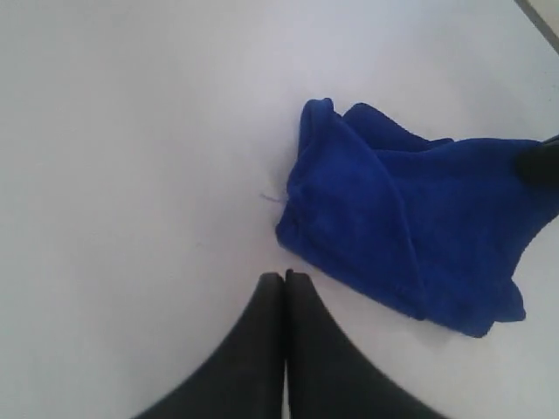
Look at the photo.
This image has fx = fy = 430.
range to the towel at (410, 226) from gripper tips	233 millimetres
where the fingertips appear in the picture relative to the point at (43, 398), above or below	above
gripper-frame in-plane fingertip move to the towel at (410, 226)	right by 100 millimetres; down by 70 millimetres
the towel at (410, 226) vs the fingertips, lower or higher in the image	higher
